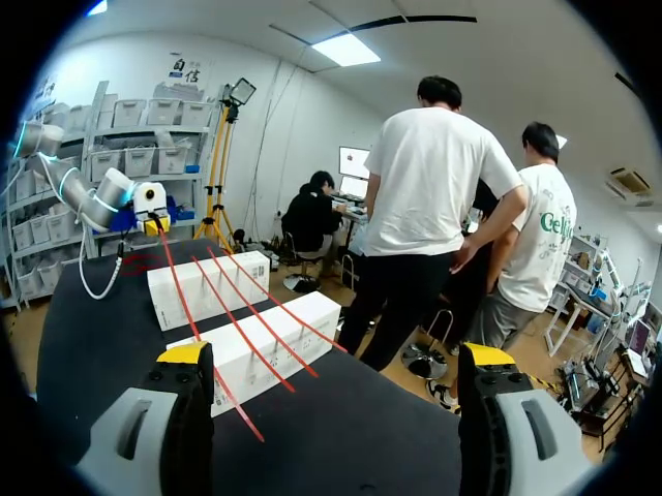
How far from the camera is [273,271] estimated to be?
92.72 inches

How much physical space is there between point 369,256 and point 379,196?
0.747 ft

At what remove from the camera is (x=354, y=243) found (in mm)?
1477

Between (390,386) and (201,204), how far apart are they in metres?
2.374

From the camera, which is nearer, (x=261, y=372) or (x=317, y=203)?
(x=261, y=372)

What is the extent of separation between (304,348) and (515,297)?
826mm

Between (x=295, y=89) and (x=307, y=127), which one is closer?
(x=295, y=89)

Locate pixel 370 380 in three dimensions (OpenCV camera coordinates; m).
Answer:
(0.061, 0.231, 0.342)

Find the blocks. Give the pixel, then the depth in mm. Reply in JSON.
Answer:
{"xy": [272, 344], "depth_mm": 260}

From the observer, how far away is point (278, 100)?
2290 mm

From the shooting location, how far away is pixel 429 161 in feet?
1.974

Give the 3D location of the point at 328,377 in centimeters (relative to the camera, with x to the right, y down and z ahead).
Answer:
(-1.5, 21.8, 33.6)

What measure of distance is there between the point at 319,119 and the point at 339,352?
3.382 metres

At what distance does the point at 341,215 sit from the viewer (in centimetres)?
201.1

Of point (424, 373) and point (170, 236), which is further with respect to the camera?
point (170, 236)

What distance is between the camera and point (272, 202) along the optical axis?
9.510 feet

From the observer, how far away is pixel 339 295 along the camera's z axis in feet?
7.140

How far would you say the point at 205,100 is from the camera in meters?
1.594
